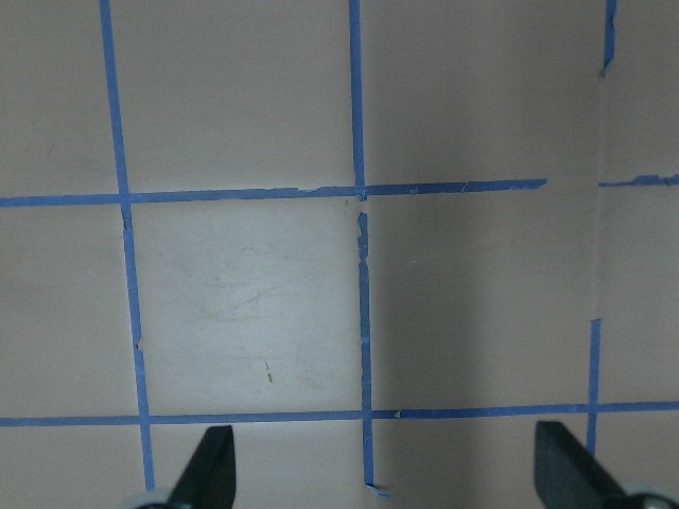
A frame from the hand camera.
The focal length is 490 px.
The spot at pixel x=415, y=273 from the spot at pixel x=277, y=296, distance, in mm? 145 mm
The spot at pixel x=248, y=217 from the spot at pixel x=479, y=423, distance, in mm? 327 mm
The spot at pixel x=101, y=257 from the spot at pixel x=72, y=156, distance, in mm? 105 mm
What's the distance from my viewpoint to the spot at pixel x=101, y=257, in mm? 509 mm
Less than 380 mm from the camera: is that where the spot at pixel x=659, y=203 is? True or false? False
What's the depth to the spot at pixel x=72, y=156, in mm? 495 mm
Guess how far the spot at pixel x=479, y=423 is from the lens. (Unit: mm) 526 mm
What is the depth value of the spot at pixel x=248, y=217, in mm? 502 mm
